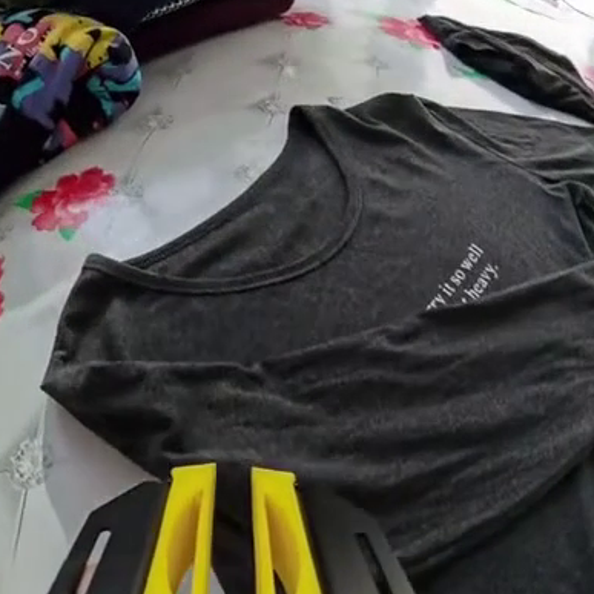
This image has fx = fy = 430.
Say which is nearer to the lens: the spot at (49, 404) or the spot at (155, 284).
1: the spot at (155, 284)
2: the spot at (49, 404)
-> 2
Which one is closer to the lens, the spot at (8, 584) or the spot at (498, 286), in this image?
1: the spot at (8, 584)
2: the spot at (498, 286)
-> 1
Compute the depth of the spot at (63, 471) in camera coordinates.
1: 16.0cm
2: 23.5cm
-> 2
